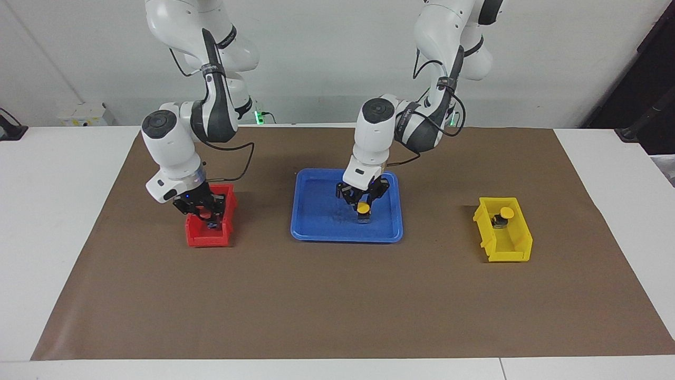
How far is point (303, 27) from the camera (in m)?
1.56
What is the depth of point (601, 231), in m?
1.01
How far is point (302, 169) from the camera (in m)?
1.11
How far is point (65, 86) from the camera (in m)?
1.74
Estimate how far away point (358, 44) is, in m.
1.63
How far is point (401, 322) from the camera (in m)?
0.84
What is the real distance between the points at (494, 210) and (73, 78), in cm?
213.0
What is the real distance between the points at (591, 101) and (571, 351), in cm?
182.1
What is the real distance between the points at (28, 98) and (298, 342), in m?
2.12
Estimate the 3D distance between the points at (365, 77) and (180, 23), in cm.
123.1
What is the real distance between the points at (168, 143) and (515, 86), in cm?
192.4
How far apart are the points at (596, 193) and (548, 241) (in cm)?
30.4
